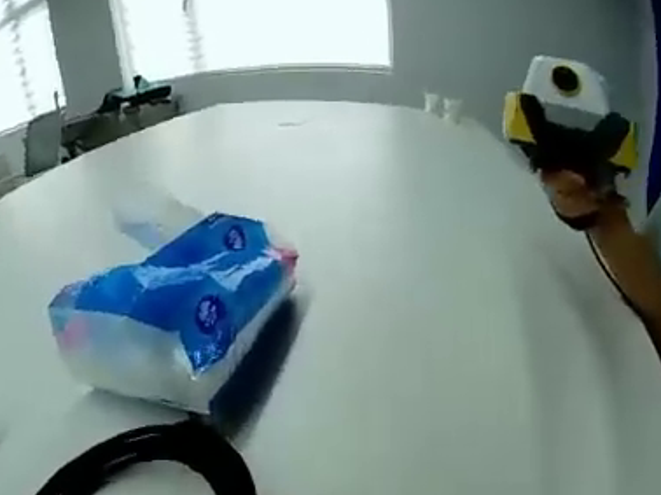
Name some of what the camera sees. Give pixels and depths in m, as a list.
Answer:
- blue-and-white plastic pack (175, 310): 0.157 m
- white table (450, 348): 0.226 m

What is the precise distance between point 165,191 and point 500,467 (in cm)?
50.7

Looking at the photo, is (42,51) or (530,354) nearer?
(530,354)

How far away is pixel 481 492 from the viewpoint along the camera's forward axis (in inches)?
5.48

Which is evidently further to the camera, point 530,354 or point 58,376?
point 530,354

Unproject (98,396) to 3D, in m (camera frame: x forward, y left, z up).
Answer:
(0.176, 0.137, -0.084)

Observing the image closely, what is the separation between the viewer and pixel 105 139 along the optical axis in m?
1.85

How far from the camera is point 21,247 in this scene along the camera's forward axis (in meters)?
0.37

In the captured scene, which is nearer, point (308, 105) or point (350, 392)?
point (350, 392)

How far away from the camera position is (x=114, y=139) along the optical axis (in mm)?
1828

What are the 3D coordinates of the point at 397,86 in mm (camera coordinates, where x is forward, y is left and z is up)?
(1869, -397, 886)

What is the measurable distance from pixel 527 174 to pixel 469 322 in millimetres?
552

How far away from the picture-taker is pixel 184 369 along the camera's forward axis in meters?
0.15

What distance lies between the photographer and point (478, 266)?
0.32m

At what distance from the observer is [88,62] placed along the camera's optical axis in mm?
2100

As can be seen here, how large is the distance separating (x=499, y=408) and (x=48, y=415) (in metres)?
0.27

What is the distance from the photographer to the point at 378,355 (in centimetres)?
21.8

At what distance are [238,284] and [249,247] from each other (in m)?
0.05
